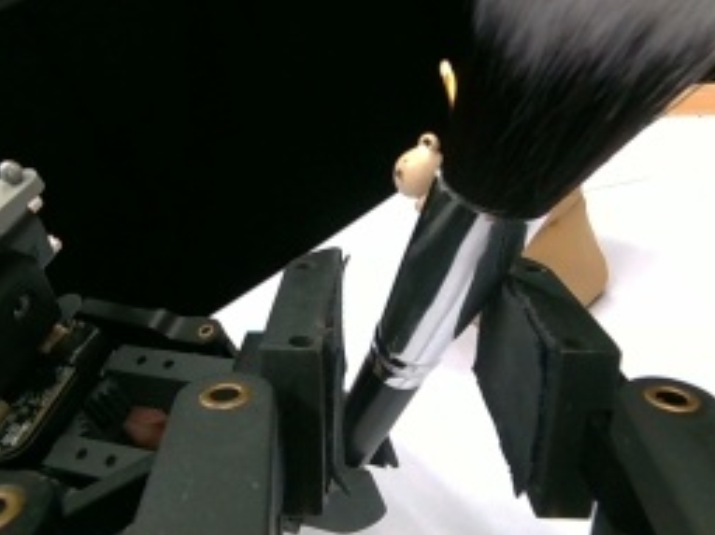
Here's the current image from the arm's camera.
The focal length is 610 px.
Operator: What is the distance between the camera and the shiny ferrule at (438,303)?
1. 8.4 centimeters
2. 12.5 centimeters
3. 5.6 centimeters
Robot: 1. 8.4 centimeters
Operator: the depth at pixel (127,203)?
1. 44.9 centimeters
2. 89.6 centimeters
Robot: 2. 89.6 centimeters
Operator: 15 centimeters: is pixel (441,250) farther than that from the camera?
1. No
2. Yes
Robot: 1. No
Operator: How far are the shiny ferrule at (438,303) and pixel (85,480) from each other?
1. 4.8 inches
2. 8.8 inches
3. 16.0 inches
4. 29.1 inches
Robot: 1. 4.8 inches
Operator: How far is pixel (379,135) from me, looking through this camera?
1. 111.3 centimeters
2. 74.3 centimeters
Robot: 1. 111.3 centimeters
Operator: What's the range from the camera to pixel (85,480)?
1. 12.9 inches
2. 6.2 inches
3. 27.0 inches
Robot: 2. 6.2 inches
